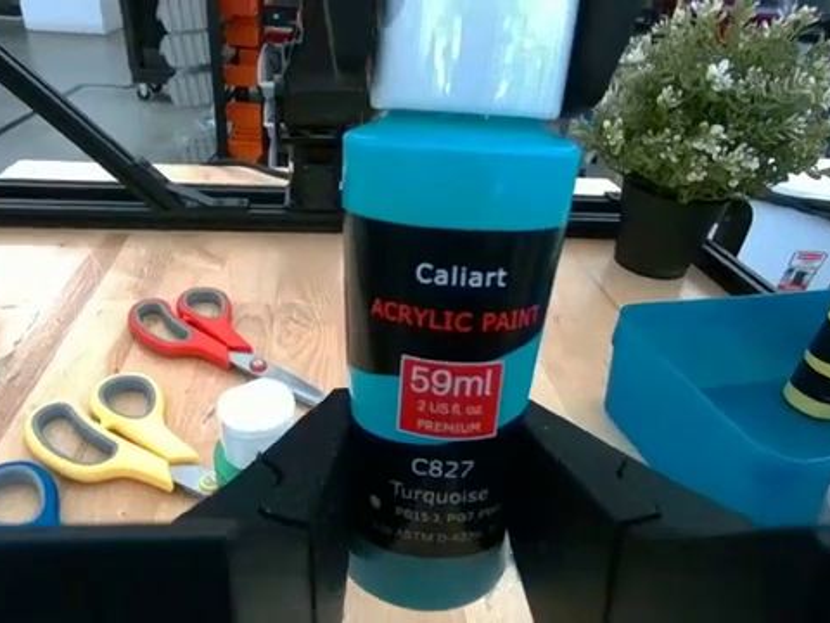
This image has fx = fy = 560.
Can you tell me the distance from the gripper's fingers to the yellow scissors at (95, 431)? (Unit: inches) Around 9.9 in, I'd say.
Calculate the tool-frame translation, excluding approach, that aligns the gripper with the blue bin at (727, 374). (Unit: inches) To center the blue bin at (727, 374) on the tool axis, the gripper moves 9.1 in to the right and 4.4 in down.
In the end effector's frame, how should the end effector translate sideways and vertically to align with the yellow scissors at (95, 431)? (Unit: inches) Move 6.2 in to the left and 4.2 in down.
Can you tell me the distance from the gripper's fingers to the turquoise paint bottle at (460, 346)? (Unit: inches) Around 1.5 in, I'd say.
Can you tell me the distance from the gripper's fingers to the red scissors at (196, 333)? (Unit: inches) Around 11.8 in, I'd say.
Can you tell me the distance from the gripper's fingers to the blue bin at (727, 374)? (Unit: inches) Around 13.9 in, I'd say.
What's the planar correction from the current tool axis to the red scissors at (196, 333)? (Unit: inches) The alignment correction needed for the red scissors at (196, 333) in gripper coordinates is 5.0 in to the left and 3.5 in down.
